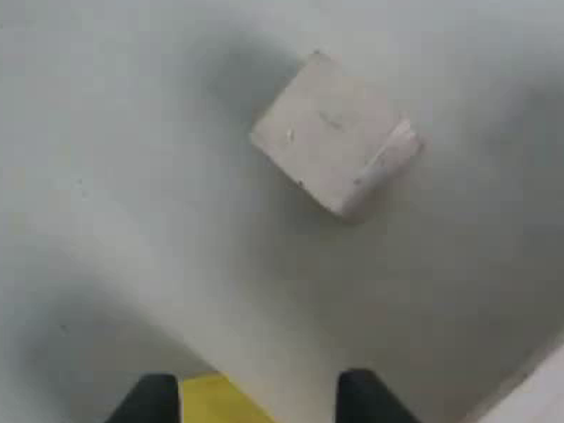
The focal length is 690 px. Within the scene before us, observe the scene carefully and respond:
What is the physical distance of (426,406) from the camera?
0.248 m

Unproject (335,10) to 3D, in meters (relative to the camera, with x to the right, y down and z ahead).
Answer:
(0.021, -0.081, 0.285)

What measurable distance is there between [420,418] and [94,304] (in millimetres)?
143

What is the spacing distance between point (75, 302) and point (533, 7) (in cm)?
21.7

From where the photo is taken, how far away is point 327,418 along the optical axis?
258 mm

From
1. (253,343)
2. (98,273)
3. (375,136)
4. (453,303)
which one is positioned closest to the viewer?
(375,136)

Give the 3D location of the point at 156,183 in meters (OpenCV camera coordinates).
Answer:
(-0.054, -0.012, 0.297)

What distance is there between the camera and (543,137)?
9.92 inches

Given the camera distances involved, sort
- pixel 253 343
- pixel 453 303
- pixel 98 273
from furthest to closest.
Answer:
1. pixel 98 273
2. pixel 253 343
3. pixel 453 303

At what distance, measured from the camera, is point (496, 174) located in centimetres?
25.4

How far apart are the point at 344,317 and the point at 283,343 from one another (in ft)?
0.085

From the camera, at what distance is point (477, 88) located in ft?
0.859

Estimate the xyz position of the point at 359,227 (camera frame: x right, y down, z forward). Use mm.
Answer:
(29, 6, 266)

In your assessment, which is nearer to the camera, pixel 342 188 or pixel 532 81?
pixel 342 188

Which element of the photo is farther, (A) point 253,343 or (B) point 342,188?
(A) point 253,343

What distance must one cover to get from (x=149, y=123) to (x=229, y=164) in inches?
1.73

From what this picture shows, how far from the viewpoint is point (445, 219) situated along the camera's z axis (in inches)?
10.10

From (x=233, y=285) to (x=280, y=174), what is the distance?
0.048 m

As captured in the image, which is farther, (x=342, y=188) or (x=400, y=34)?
(x=400, y=34)

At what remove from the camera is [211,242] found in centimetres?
28.5

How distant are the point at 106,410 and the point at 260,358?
0.239ft

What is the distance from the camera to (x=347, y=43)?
281 millimetres

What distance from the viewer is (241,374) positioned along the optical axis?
271 mm
